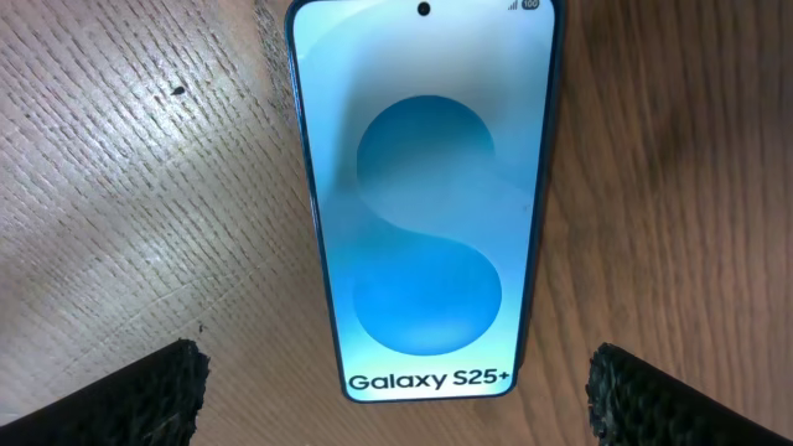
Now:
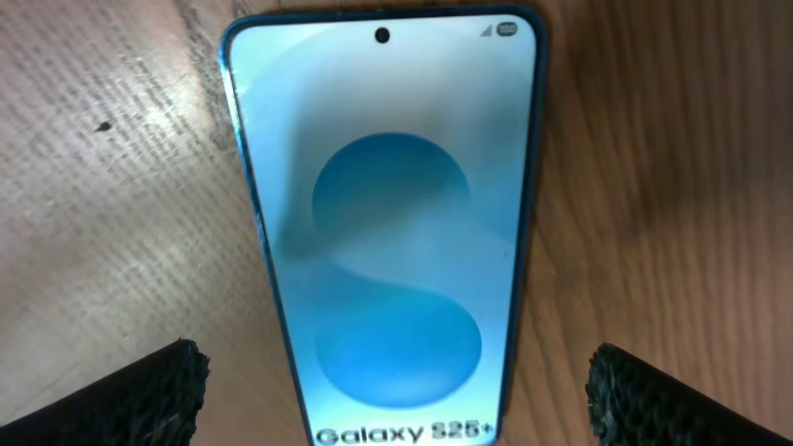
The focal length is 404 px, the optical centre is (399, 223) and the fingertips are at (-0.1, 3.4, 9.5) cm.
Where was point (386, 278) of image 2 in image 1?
[418, 228]
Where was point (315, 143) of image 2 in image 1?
[363, 104]
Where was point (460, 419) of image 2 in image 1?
[480, 368]
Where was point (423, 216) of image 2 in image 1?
[452, 170]
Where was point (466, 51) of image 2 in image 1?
[495, 23]
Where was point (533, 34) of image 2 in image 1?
[552, 6]
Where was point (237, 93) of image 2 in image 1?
[297, 61]
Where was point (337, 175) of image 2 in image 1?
[381, 133]
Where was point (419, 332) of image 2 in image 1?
[445, 281]
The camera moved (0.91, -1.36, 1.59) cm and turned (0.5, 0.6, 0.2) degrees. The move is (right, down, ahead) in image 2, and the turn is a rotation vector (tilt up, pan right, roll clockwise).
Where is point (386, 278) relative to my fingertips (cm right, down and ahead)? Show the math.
Match in image 1: (418, 228)
Lens distortion: small
Without the rotation = (418, 228) rotated by (-0.5, -0.6, -0.2) degrees = (414, 231)
Parallax in y = 231 - 278 = -47 px
Pixels from centre = 231 - 223 = 8 px
Depth = (focal length * move down - pixels from centre * move ahead) / parallax = (404 * (-1.36) - 8 * 1.59) / (-47) = (-549.44 - 12.72) / (-47) = -562.16 / (-47) = 12.0 cm
Right of the camera = (x - centre x) * depth / focal length = (386 - 399) * 12.0 / 404 = -0.4 cm
Down from the camera = (y - centre y) * depth / focal length = (278 - 223) * 12.0 / 404 = 1.6 cm
Offset = (right, down, depth) - fingertips = (-0.4, 1.6, 12.0) - (-0.1, 3.4, 9.5) = (-0.3, -1.8, 2.5) cm
Would the fingertips close on that exact spot? no
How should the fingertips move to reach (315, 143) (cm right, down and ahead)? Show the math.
Match in image 1: (363, 104)
Lens distortion: small
Without the rotation = (363, 104) rotated by (-0.5, -0.6, -0.2) degrees = (358, 108)
Parallax in x = 358 - 315 = 43 px
Pixels from centre = 358 - 399 = -41 px
Depth = (focal length * move right - pixels from centre * move ahead) / parallax = (404 * 0.91 - (-41) * 1.59) / 43 = (367.64 - (-65.19)) / 43 = 432.83 / 43 = 10.1 cm
Right of the camera = (x - centre x) * depth / focal length = (315 - 399) * 10.1 / 404 = -2.1 cm
Down from the camera = (y - centre y) * depth / focal length = (143 - 223) * 10.1 / 404 = -2.0 cm
Offset = (right, down, depth) - fingertips = (-2.1, -2.0, 10.1) - (-0.1, 3.4, 9.5) = (-2.0, -5.4, 0.6) cm
Would the fingertips close on that exact spot? no
